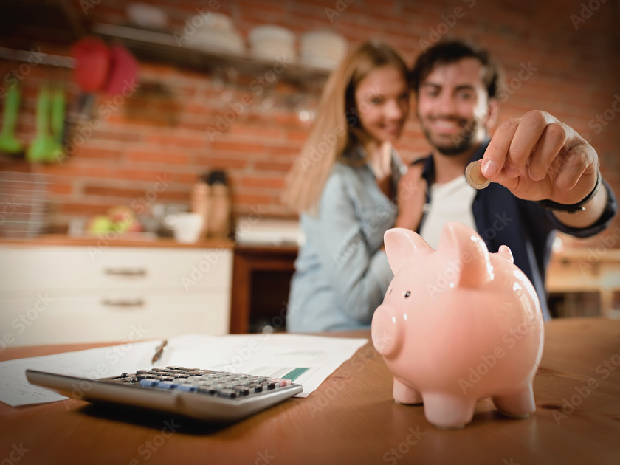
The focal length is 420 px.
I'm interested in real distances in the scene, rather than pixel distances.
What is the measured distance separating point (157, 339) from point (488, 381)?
0.53 m

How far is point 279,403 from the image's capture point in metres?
0.40

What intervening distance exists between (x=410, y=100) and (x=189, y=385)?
1.18 meters

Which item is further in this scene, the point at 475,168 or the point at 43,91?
the point at 43,91

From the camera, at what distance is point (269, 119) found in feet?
7.97

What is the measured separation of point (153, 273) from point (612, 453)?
5.19ft

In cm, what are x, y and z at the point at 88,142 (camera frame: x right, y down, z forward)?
(-111, -45, 209)

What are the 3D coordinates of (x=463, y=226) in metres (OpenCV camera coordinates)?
(0.12, -0.01, 0.35)

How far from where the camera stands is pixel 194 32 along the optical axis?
2078 millimetres

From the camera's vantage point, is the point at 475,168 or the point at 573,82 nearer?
the point at 475,168

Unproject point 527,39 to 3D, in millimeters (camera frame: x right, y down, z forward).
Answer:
(1583, -1410, 3175)

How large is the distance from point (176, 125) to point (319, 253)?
140 centimetres

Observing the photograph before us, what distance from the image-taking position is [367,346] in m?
0.67

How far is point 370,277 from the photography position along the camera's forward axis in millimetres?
1115

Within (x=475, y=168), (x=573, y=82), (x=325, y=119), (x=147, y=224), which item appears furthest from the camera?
(x=573, y=82)

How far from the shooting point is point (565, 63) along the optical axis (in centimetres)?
329

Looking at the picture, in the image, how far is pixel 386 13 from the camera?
275 centimetres

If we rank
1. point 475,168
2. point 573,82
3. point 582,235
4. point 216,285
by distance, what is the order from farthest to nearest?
point 573,82
point 216,285
point 582,235
point 475,168

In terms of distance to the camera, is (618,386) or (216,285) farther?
(216,285)

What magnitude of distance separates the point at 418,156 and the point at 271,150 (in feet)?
3.15

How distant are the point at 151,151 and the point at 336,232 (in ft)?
4.64

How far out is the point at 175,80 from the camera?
2.24 metres

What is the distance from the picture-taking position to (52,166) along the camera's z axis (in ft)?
6.62
